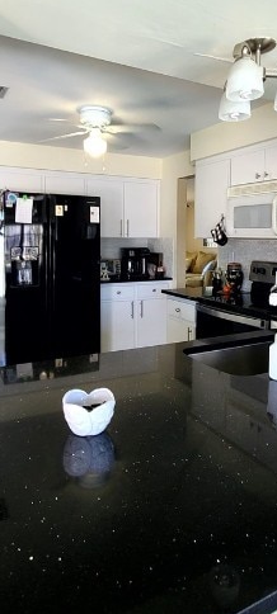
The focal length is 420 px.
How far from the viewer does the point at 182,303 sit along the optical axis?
3.63 meters

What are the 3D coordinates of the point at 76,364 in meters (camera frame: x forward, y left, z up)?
(1.60, 0.23, -0.21)

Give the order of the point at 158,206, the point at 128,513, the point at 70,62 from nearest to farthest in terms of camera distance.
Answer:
the point at 128,513 → the point at 70,62 → the point at 158,206

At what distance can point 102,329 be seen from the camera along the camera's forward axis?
4.49 meters

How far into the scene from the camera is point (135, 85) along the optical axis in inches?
90.9

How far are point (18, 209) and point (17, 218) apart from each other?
81 mm

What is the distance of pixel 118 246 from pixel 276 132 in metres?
2.68

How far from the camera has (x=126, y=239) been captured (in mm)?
5042

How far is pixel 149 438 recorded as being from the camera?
3.35 feet

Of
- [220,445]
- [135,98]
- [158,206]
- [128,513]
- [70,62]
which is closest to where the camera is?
[128,513]

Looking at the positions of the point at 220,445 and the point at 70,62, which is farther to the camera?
the point at 70,62

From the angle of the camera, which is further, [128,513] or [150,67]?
[150,67]

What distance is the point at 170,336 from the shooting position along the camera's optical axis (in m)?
3.92

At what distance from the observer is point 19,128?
3.42 metres

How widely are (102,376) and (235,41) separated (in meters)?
1.23

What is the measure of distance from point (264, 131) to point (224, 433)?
2.39m

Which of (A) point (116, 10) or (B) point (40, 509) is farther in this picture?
(A) point (116, 10)

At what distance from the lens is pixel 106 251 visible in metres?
4.98

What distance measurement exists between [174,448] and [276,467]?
22 centimetres

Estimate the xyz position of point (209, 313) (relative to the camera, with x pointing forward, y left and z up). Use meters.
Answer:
(3.18, -0.54, -0.04)

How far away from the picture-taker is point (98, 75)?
2178 mm

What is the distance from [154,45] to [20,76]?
47.1 inches

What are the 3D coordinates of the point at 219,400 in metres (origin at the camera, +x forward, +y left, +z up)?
(1.24, -0.24, -0.26)
